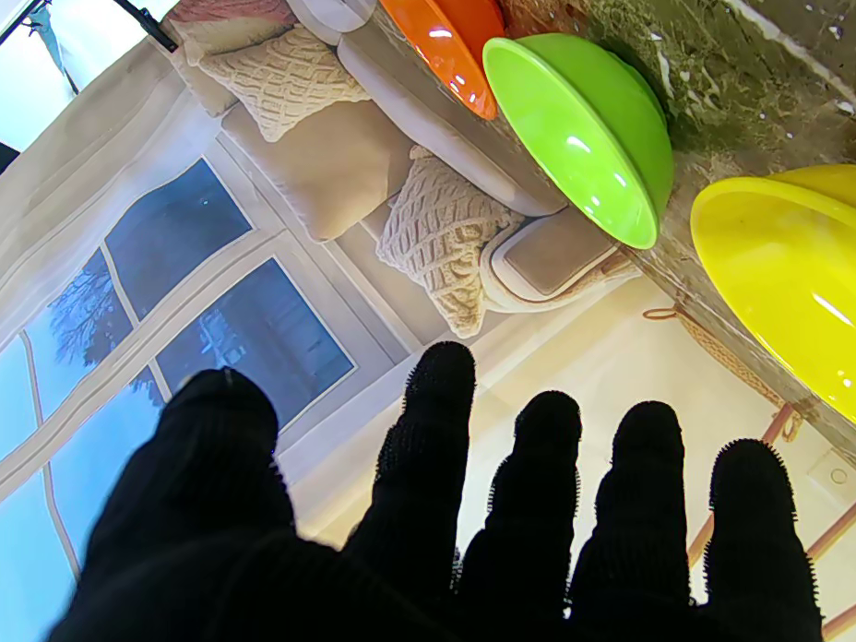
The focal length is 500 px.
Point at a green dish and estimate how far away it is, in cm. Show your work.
Pixel: (578, 103)
Edge pixels: (521, 39), (664, 209)
Apparent size = sqrt((664 - 521)**2 + (209 - 39)**2) = 222 px
Physical size ~ 11.3 cm
Distance from the camera = focal length * physical size / apparent size = 500 * 11.3 / 222 = 25.5 cm
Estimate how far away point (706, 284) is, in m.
0.426
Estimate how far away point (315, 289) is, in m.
0.653
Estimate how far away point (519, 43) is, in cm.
25.1
